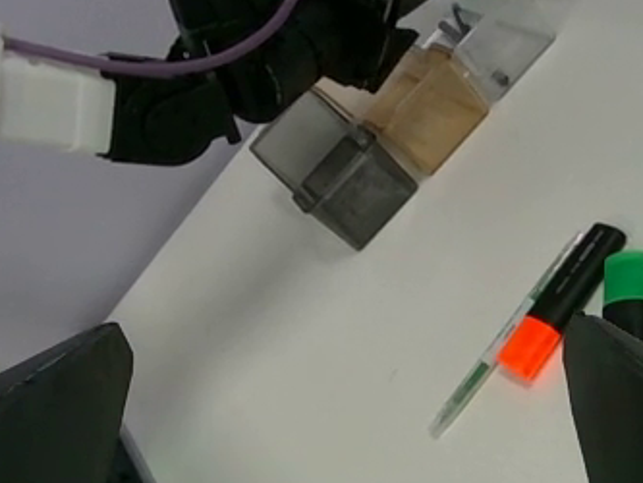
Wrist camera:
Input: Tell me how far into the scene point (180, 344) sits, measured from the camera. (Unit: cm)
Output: That's 72.8 cm.
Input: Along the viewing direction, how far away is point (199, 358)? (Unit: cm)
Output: 69.1 cm from the camera.
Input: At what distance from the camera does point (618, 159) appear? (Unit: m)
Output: Roughly 0.480 m.
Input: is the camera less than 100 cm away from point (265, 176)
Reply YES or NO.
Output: YES
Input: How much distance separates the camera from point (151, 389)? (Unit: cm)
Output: 71.8 cm, roughly.
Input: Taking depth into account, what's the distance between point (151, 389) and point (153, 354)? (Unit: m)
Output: About 0.043 m.
